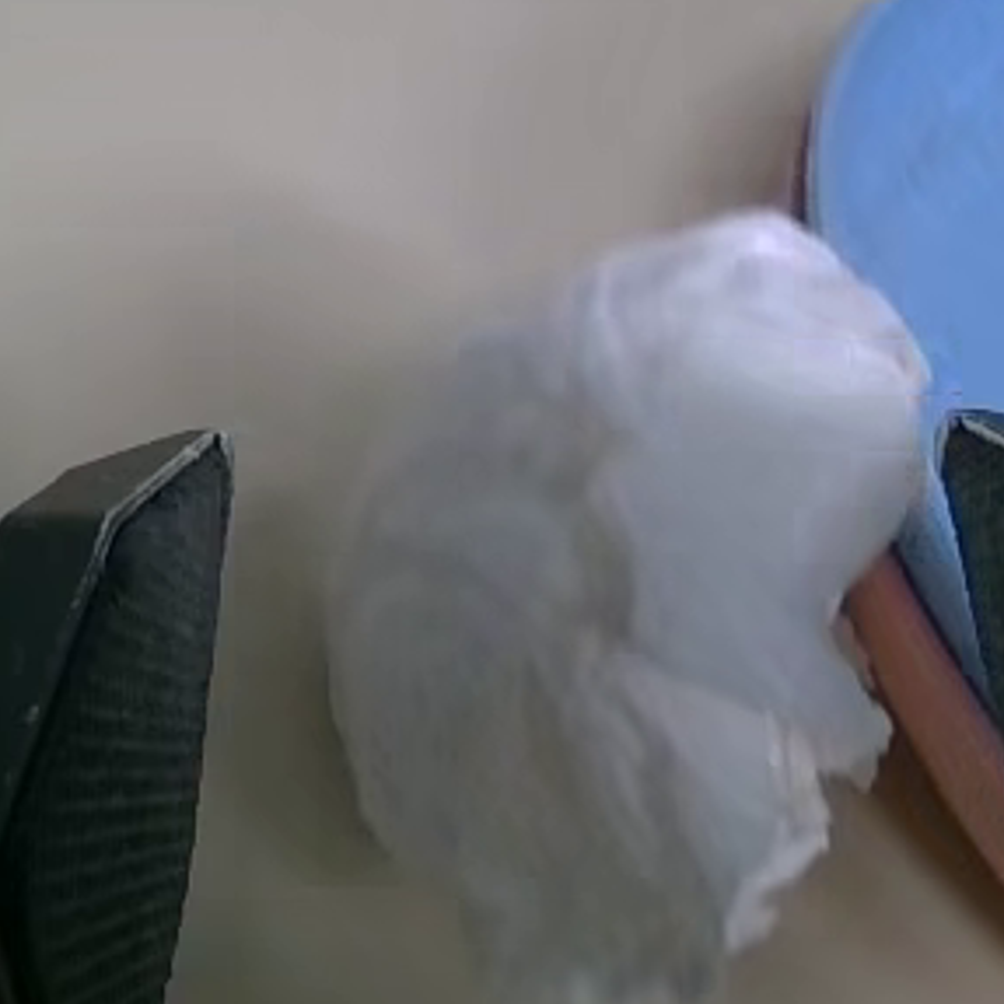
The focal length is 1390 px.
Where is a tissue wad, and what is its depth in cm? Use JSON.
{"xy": [634, 571], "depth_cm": 9.3}
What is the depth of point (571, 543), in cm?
9.6
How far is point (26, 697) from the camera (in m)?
0.07
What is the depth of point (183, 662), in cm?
8.6
